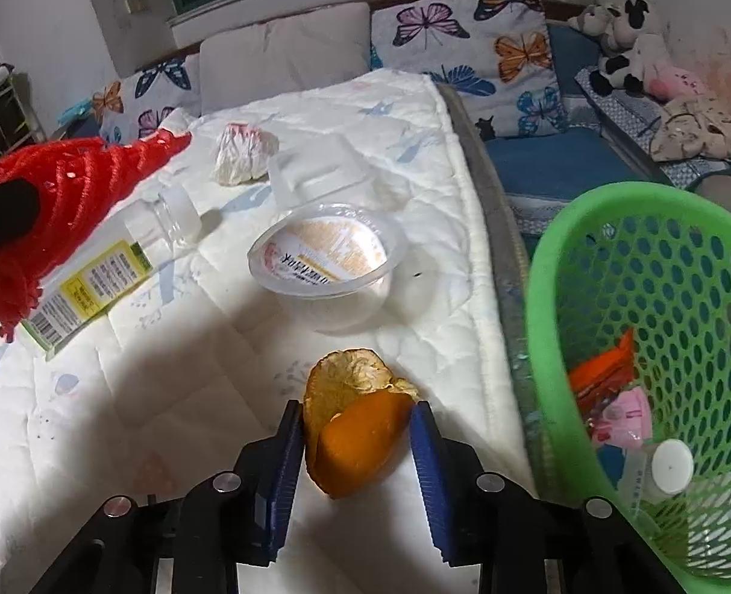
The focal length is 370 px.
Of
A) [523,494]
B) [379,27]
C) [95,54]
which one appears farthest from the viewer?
[95,54]

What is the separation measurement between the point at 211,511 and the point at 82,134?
1.870 meters

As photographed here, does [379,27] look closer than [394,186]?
No

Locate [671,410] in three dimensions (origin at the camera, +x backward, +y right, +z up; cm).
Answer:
(-27.6, 32.1, -11.2)

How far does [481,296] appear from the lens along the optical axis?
0.562 ft

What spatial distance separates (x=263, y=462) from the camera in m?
0.083

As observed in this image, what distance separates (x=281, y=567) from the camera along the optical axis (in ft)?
0.332

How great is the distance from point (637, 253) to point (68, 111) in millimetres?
2071

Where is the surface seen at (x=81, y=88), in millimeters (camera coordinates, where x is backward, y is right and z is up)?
(-1155, -1322, 1011)

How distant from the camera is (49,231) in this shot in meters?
0.084

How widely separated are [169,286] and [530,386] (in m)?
0.215

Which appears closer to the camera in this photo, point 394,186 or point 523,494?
point 523,494

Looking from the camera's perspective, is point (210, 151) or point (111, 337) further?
point (210, 151)

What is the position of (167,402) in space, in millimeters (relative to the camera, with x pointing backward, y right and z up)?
(-157, -96, -50)

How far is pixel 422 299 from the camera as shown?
174 millimetres

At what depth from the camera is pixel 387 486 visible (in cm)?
11.8

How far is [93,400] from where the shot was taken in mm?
164

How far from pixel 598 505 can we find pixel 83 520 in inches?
8.01

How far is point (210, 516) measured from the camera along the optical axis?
0.061 metres

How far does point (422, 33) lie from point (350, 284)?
1.050 m

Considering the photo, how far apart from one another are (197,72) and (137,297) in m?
1.177

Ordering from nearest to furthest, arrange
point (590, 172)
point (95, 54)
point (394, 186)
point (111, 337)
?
1. point (111, 337)
2. point (394, 186)
3. point (590, 172)
4. point (95, 54)

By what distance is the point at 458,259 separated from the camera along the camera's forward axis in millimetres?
188
